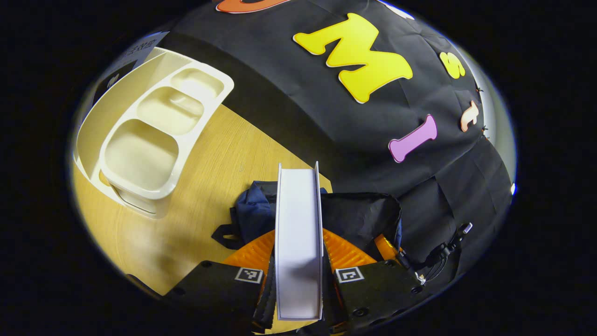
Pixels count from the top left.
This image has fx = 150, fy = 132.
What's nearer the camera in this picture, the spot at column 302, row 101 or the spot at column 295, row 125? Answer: spot at column 302, row 101
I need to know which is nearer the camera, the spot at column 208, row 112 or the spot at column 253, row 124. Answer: spot at column 208, row 112
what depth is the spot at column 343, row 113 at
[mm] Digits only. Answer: 454
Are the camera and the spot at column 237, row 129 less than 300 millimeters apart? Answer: No
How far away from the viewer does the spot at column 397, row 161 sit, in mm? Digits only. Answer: 522
